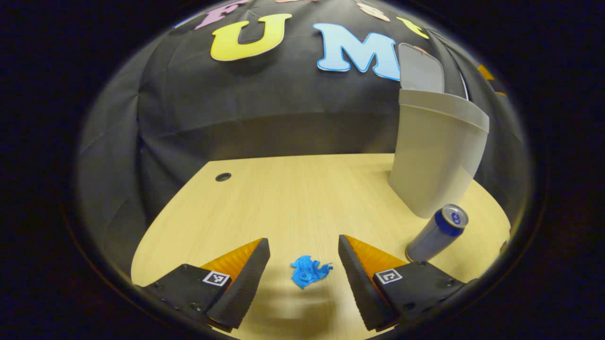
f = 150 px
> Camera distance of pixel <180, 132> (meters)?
Estimated at 0.487 m.
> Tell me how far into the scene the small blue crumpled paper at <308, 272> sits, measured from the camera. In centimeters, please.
Maybe 17.8 cm.
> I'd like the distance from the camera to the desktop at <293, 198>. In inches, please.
Somewhere near 13.8 in.
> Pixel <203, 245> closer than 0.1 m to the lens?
No
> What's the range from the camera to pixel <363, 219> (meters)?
That's 0.280 m.
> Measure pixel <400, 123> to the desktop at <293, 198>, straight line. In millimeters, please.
~338 mm
